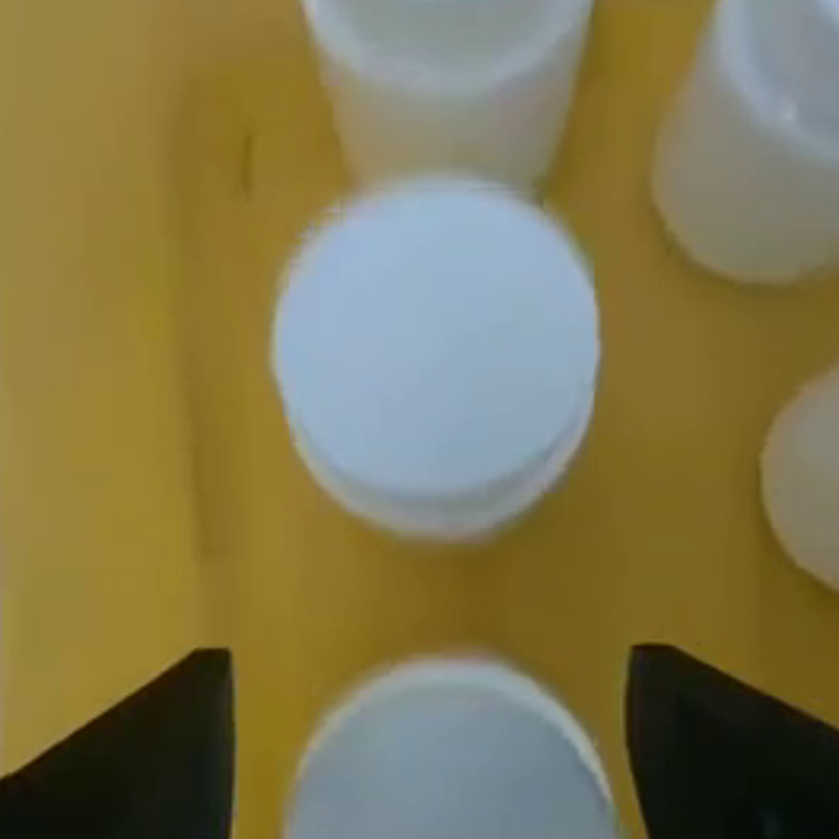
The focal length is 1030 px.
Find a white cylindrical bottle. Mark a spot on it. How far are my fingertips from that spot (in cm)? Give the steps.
Where the fingertips would meet: at (443, 695), depth ≈ 11.0 cm
White cylindrical bottle: at (443, 14), depth ≈ 11.9 cm
Ahead = object depth − fingertip depth = 11.9 − 11.0 = 0.9 cm
Right of the fingertips ≈ 0.1 cm
Down from the fingertips ≈ -7.7 cm
Distance = √(ahead² + right² + down²) = √(0.9² + 0.1² + (-7.7)²) = 7.8 cm
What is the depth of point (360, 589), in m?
0.180
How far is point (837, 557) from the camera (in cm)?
15.6
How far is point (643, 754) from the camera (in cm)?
10.0
